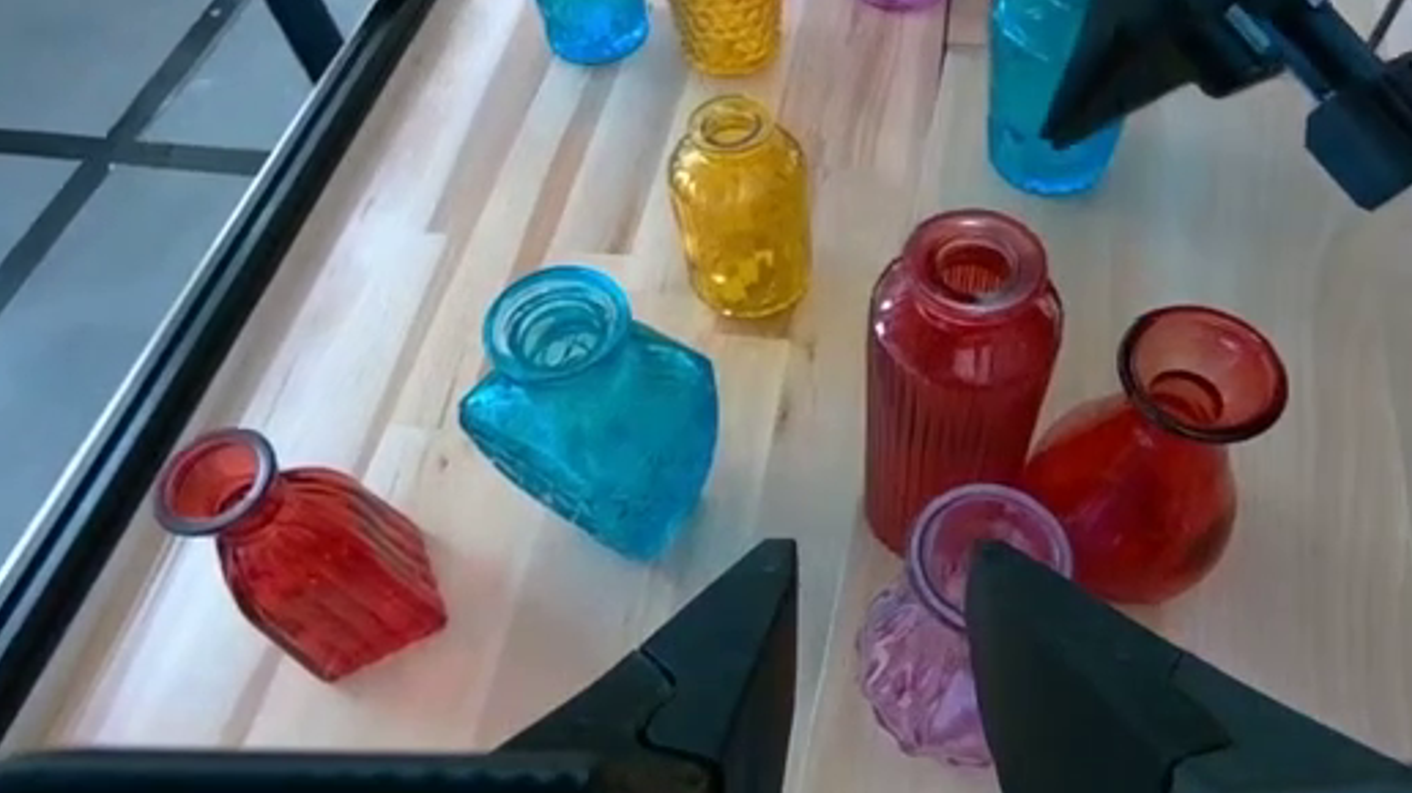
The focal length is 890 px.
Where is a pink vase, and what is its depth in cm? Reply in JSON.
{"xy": [912, 649], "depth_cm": 24.2}
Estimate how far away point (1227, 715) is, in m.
0.064
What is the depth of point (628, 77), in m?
0.532
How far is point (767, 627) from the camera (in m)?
0.080
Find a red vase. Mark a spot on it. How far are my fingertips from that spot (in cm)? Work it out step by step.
Where the fingertips would meet: at (895, 580), depth: about 11.0 cm
Red vase: at (1126, 468), depth: about 25.7 cm
Forward = object depth - fingertip depth = 25.7 - 11.0 = 14.7 cm
Right of the fingertips: about 8.1 cm
Down from the fingertips: about -0.6 cm
Straight-line distance = sqrt(forward^2 + right^2 + down^2) = sqrt(14.7^2 + 8.1^2 + (-0.6)^2) = 16.8 cm
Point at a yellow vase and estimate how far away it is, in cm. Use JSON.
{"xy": [737, 168], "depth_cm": 36.4}
